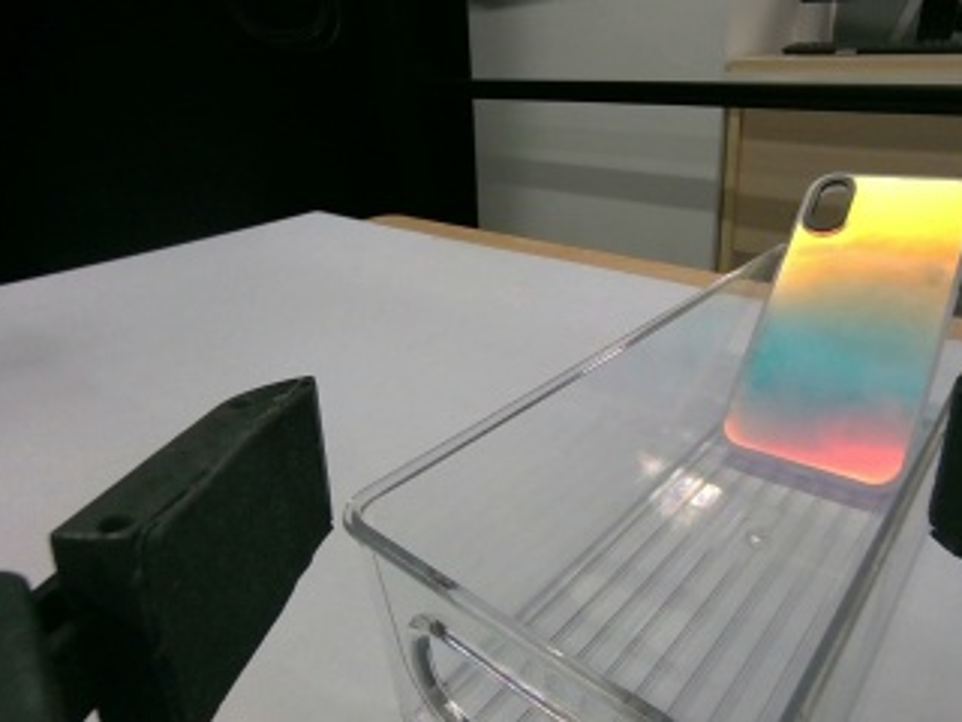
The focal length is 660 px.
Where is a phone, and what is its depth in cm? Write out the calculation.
Position in the image: (825, 413)
Edges: (775, 290), (941, 342)
Size in pixels = √((941 − 775)² + (342 − 290)²) = 174 px
Real size ≈ 6.9 cm
Depth = focal length × real size ÷ size in pixels = 660 × 6.9 ÷ 174 = 26.2 cm
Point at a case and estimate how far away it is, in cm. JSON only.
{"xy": [626, 573], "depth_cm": 22.1}
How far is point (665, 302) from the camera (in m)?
0.446
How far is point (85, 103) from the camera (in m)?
1.087
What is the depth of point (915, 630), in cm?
19.5
